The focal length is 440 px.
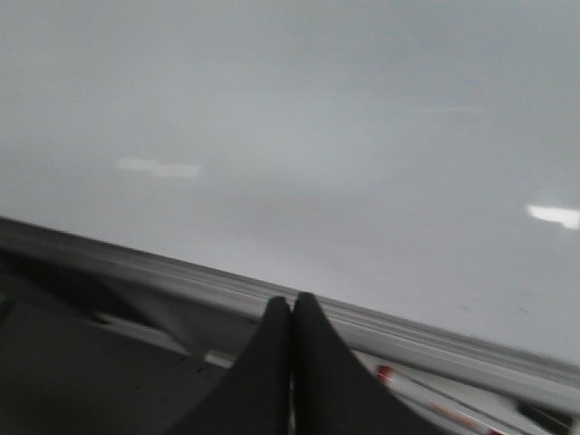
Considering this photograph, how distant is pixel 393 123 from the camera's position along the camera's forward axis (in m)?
0.186

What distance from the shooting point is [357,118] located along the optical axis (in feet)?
0.624

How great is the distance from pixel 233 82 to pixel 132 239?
0.101m

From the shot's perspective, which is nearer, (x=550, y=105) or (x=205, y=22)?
(x=550, y=105)

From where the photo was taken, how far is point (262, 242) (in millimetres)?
215

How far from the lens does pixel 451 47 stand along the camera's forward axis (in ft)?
0.576

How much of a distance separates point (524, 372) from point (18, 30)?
295mm

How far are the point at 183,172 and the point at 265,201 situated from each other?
0.150ft

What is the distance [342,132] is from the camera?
0.634 feet

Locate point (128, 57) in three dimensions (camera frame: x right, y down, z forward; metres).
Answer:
(-0.082, -0.075, 0.222)

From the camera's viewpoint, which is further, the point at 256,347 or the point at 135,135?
the point at 135,135

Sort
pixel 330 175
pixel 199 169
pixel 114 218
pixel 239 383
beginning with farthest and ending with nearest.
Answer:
pixel 114 218 > pixel 199 169 > pixel 330 175 > pixel 239 383

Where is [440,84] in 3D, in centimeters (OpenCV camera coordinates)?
(5.9, -4.9, 17.9)

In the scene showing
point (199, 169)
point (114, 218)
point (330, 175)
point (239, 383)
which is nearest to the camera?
point (239, 383)

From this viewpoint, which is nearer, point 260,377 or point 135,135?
point 260,377

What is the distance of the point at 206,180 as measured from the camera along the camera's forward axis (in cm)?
21.9

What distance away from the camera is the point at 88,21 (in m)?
0.226

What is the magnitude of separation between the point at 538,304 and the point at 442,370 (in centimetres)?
4.7

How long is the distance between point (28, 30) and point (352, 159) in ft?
0.614

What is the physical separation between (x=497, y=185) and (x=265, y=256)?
10.7 cm

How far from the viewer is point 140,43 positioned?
0.718 feet

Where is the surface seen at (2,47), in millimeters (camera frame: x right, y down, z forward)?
(-159, -88, 244)

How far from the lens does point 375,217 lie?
0.194 meters
